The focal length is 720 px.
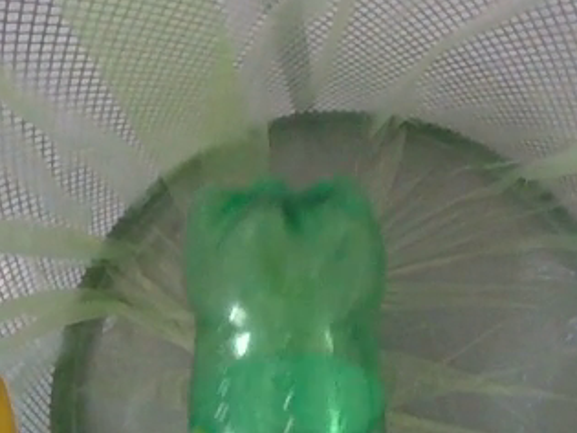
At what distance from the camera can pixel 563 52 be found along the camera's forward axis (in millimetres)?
175

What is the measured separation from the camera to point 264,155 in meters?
0.275

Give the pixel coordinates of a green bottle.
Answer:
(283, 389)

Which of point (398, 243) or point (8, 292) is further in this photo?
point (398, 243)

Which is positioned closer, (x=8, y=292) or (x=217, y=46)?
(x=217, y=46)

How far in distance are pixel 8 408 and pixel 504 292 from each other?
211mm

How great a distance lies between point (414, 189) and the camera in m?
0.278

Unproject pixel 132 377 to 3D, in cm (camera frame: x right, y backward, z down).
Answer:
(-5.8, -27.9, 5.9)

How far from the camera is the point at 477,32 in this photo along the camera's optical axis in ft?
0.594

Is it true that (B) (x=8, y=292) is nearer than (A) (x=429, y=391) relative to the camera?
Yes

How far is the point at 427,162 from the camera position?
27.8cm

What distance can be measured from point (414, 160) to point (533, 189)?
4.6 centimetres

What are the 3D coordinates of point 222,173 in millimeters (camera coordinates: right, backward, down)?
(-25, -275, -17)

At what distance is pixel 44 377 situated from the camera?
25.9 cm

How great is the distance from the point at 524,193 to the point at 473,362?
6.6cm

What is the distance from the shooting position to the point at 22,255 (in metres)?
0.221

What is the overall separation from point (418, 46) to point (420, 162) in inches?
3.26

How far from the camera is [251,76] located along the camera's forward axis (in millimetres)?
221
